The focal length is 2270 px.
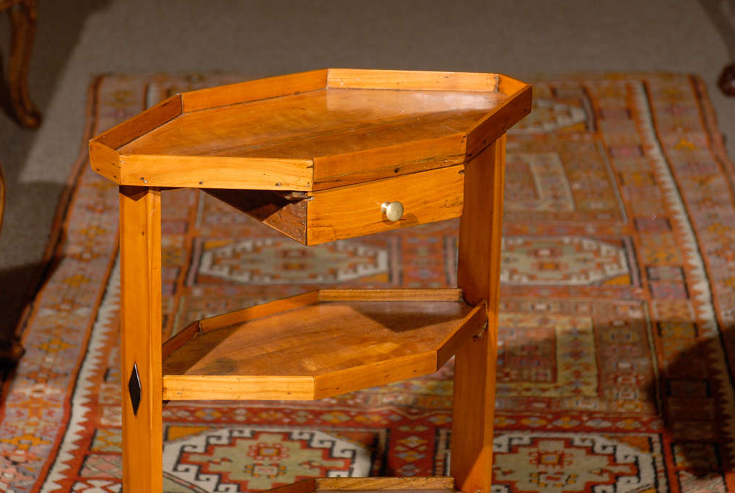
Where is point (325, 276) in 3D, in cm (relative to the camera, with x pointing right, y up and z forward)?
(-12, -8, 620)

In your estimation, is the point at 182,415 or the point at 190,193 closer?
the point at 182,415

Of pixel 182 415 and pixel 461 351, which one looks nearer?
pixel 461 351

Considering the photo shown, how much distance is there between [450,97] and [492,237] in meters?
0.25

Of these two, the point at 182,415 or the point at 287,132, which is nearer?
the point at 287,132

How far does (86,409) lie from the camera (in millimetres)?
5089

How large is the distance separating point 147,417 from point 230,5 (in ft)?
25.2

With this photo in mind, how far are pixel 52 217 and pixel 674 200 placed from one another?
1.88 m

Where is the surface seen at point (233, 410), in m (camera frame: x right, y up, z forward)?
(-0.30, -0.37, 5.12)

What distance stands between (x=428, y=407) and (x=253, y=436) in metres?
0.43

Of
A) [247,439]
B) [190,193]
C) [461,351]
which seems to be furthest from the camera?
[190,193]

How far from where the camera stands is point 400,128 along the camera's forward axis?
303cm

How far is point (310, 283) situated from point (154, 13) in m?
4.46

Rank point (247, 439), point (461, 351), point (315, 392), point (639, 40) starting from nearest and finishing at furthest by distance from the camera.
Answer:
point (315, 392)
point (461, 351)
point (247, 439)
point (639, 40)

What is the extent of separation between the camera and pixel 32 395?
5185 mm

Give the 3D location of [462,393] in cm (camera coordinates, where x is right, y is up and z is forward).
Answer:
(15, -24, 370)

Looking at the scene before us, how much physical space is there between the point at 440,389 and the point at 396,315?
185 cm

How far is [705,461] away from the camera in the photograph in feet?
15.6

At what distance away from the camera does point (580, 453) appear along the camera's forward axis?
4818 millimetres

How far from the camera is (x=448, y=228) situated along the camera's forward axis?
6688mm

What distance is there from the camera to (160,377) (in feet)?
9.77

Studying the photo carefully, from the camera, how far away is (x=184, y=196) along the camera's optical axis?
7.06 metres

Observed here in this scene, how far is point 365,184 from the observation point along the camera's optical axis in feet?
9.12
